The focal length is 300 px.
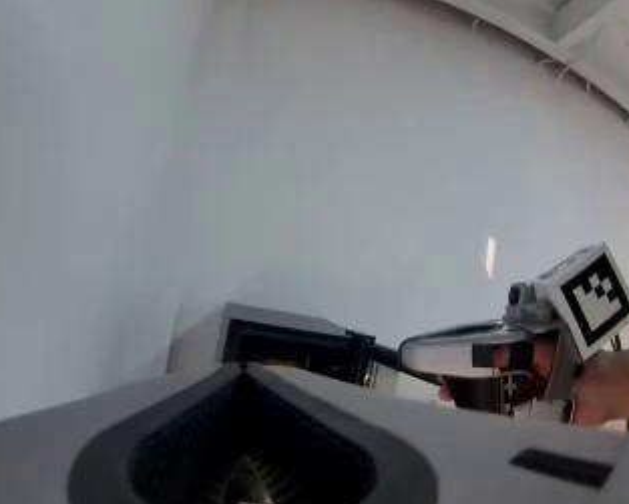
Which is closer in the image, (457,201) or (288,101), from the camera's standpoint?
(288,101)

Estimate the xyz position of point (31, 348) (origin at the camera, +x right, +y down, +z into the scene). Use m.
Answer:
(-0.447, 0.176, 0.351)

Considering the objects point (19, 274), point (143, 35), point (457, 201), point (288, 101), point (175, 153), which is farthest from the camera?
point (457, 201)

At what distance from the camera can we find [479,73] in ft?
4.854

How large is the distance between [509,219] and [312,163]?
1037mm

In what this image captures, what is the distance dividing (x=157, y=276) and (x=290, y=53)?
1.111m

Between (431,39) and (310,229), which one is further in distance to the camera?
(431,39)

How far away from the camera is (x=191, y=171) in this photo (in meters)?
1.025

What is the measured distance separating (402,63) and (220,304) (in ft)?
4.574

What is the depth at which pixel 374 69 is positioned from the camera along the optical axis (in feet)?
4.262

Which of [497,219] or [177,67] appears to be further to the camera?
[497,219]

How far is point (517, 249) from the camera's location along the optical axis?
146.9 centimetres

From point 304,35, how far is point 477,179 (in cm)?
105.9

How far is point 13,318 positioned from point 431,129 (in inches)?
62.59

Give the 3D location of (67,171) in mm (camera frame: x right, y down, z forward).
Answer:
(-401, -129, 378)

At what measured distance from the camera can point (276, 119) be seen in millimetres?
1161

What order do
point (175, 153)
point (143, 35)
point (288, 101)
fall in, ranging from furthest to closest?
point (288, 101)
point (175, 153)
point (143, 35)

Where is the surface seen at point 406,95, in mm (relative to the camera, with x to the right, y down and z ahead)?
(460, -717, 1335)

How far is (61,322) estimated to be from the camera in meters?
0.443

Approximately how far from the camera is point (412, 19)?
1.389m

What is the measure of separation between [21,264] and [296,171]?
39.32 inches

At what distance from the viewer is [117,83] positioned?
18.64 inches

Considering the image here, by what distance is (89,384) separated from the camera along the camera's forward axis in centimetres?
61.2
